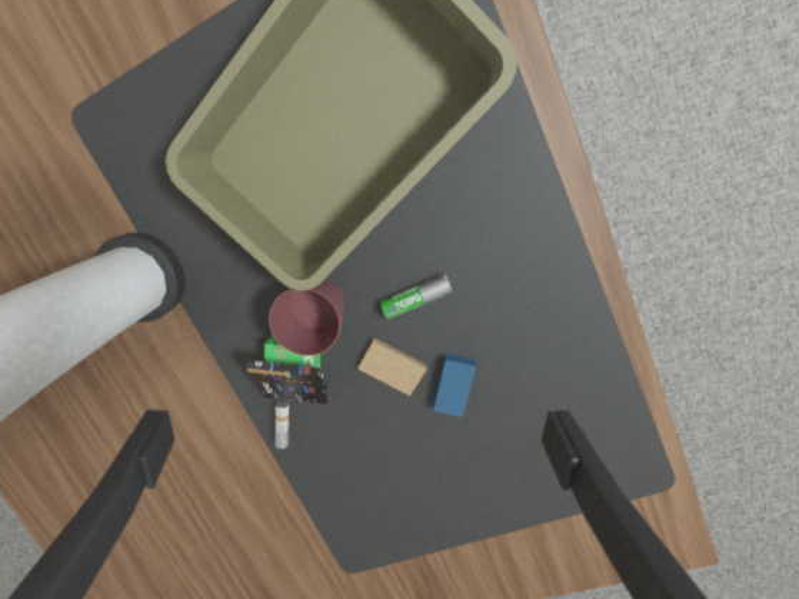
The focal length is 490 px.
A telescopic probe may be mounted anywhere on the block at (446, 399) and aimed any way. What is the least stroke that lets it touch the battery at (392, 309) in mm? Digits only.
58
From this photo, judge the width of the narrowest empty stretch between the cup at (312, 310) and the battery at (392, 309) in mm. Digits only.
35
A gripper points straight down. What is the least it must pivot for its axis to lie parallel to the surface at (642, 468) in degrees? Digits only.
90
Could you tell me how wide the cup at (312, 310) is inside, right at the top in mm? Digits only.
62
